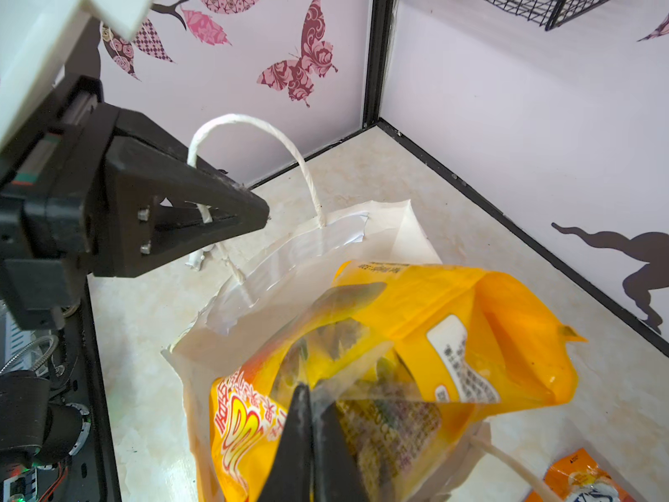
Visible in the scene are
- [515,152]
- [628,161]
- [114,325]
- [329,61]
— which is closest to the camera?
[628,161]

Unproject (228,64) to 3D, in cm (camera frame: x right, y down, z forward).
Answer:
(-18.9, -30.8, 47.3)

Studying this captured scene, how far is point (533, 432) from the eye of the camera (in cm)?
38.7

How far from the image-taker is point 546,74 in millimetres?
429

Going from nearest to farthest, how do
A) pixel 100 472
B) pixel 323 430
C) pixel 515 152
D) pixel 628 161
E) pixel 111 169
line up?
1. pixel 323 430
2. pixel 111 169
3. pixel 100 472
4. pixel 628 161
5. pixel 515 152

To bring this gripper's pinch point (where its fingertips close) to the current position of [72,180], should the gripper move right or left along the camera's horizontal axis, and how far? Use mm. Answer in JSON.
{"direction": "left", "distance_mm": 84}

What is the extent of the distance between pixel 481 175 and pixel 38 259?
0.65 metres

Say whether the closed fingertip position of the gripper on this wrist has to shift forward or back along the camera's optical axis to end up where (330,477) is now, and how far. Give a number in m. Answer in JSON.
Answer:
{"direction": "back", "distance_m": 0.035}

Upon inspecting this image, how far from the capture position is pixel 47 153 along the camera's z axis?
91 mm

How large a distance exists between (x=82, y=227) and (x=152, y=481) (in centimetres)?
41.0

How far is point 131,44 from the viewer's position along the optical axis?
377 mm

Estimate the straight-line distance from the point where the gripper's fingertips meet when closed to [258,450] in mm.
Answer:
28

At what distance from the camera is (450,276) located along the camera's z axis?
127 mm

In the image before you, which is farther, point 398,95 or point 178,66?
point 398,95

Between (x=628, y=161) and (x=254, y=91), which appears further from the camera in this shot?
(x=254, y=91)

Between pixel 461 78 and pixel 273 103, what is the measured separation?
36.3cm

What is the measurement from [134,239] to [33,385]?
1.075ft

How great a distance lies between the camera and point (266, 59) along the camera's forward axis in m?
0.51

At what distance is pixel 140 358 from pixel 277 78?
52.7cm

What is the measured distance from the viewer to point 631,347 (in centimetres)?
44.1

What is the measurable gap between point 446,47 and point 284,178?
0.39m

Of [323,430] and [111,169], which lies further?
[111,169]

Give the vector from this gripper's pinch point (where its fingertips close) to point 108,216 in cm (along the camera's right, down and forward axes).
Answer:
(-9.2, -6.2, 1.8)

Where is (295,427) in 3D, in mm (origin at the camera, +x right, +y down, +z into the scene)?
(-11, 44, 76)

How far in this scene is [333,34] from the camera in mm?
551

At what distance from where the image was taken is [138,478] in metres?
0.35

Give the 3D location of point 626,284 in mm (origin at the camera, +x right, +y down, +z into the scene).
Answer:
(448, 47, 476)
